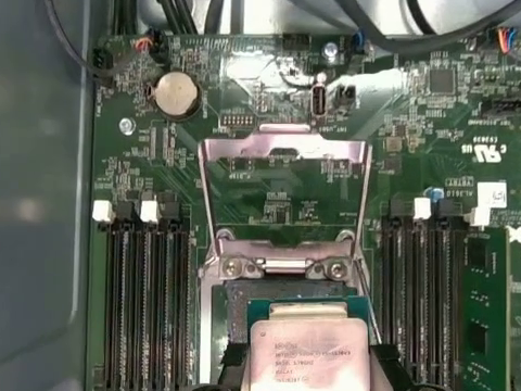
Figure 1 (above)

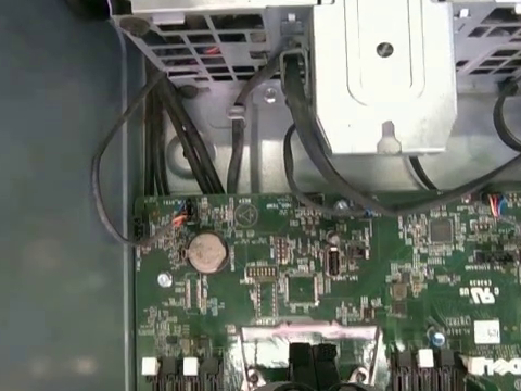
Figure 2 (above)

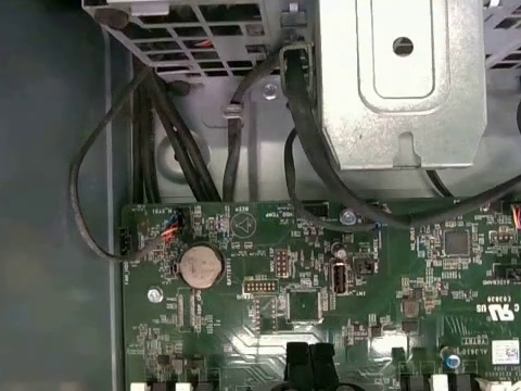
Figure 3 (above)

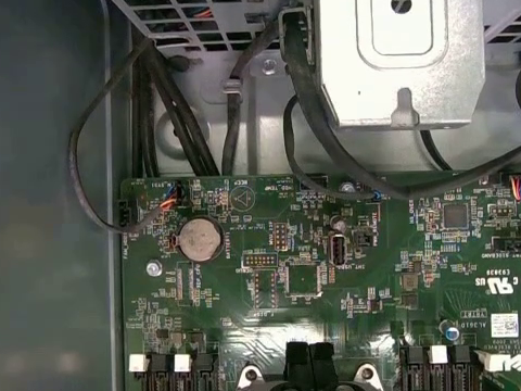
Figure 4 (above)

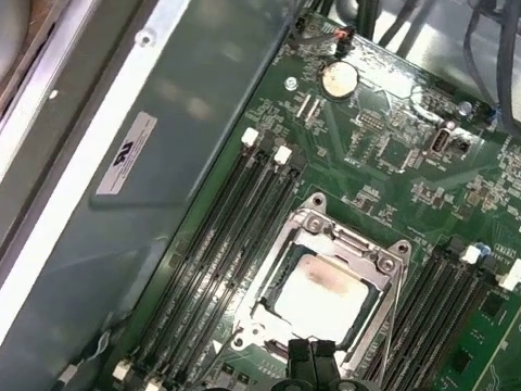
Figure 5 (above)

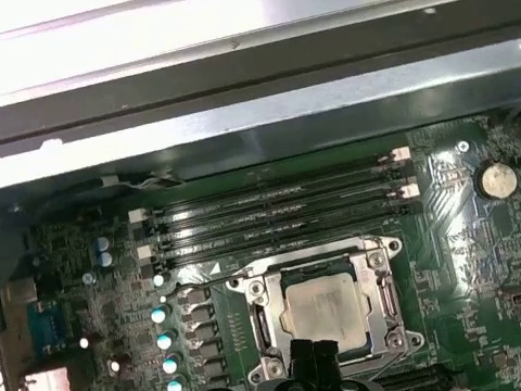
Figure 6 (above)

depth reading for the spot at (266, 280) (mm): 241
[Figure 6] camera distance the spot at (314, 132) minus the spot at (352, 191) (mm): -45
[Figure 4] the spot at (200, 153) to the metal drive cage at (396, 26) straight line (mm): 124
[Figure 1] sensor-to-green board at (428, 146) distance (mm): 193
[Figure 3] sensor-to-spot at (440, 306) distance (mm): 201
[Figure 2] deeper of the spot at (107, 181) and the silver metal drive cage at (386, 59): spot at (107, 181)
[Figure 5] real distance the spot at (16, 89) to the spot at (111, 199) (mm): 188
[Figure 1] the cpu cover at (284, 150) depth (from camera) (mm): 196
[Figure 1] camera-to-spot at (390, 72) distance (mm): 197
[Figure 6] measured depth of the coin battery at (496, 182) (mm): 235
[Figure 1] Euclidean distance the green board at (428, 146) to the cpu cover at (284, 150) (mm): 66
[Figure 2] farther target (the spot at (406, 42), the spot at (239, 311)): spot at (239, 311)
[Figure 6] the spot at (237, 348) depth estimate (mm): 248
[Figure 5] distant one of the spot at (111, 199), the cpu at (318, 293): cpu at (318, 293)
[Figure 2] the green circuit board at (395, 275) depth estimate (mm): 222
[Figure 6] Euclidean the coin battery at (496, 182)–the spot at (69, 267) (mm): 251
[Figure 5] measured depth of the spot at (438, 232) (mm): 241
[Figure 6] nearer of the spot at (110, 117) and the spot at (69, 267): spot at (110, 117)
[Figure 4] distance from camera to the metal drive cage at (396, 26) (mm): 124
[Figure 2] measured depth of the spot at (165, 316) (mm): 231
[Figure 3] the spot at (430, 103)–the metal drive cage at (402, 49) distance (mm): 18
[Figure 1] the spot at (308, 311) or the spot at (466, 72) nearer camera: spot at (308, 311)
